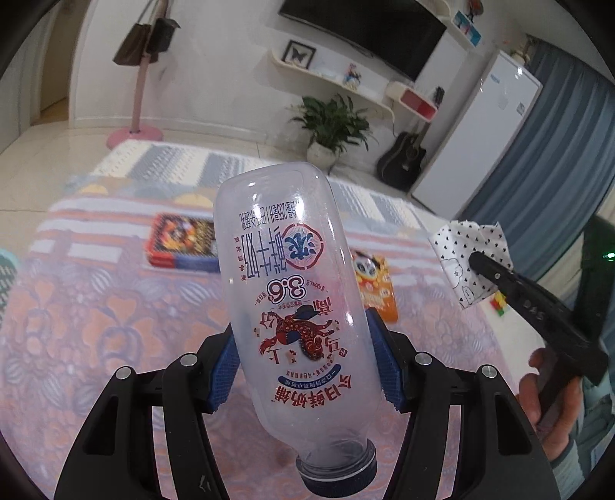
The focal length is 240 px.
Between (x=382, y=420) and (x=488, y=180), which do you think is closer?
(x=382, y=420)

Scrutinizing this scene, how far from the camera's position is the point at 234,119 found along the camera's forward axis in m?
1.34

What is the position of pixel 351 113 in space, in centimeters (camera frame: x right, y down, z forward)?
(27.4, -87.9, 127.7)

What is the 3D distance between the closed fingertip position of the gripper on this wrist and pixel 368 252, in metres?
0.25

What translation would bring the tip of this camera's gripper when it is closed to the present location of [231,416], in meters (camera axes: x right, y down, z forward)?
(-0.059, 0.090, 0.014)

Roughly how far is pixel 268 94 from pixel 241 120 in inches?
10.02

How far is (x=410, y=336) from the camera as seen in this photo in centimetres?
27.7

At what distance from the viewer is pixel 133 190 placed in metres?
0.25

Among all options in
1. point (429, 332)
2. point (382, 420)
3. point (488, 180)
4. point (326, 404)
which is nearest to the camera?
point (326, 404)

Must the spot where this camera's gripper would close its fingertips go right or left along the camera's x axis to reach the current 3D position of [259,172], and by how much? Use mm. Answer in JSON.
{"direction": "left", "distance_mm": 21}

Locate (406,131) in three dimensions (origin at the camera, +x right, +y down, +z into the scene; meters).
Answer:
(0.839, -1.046, 1.701)

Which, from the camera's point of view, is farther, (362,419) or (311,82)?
(311,82)

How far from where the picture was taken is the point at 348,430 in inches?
3.07

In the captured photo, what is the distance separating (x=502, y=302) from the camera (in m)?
0.45

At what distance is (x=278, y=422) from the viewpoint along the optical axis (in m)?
0.08

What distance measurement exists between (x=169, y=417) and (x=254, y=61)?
5.347 ft

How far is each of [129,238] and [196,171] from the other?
0.599 feet

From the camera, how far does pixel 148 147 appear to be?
13.33 inches

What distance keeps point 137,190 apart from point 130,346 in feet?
0.69

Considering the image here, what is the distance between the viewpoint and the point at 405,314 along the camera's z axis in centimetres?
30.1

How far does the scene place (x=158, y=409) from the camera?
0.12 metres

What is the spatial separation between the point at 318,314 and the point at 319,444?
5.8 cm

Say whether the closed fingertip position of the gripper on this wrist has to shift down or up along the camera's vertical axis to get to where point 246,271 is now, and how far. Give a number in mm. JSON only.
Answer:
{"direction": "up", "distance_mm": 29}

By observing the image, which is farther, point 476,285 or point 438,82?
point 438,82

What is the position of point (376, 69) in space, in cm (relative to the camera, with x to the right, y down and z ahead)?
(48.3, -131.0, 125.3)

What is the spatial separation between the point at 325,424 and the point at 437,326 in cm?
30.6

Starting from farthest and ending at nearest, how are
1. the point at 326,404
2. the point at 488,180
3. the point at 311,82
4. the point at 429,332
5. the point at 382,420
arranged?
the point at 488,180
the point at 311,82
the point at 429,332
the point at 382,420
the point at 326,404
